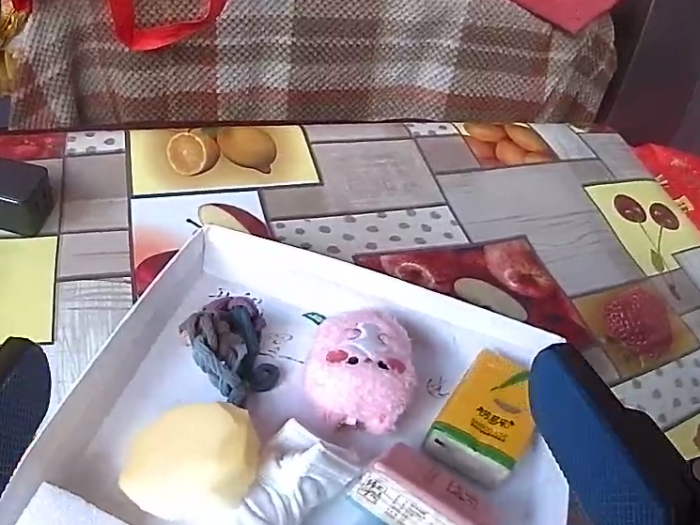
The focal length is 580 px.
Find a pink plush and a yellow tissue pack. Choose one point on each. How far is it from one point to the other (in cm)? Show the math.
Pink plush: at (360, 371), depth ≈ 29.5 cm
Yellow tissue pack: at (485, 415), depth ≈ 29.4 cm
Offset across the image ≈ 7.8 cm
Depth offset = 29.5 − 29.4 = 0.1 cm
Distance = √(offset across the image² + depth offset²) = √(7.8² + 0.1²) = 7.8 cm
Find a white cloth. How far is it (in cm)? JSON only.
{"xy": [297, 493], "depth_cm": 24.8}
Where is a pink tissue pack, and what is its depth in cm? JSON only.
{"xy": [428, 504], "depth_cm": 23.1}
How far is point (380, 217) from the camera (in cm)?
47.1
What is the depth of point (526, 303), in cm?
40.9
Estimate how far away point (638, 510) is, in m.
0.066
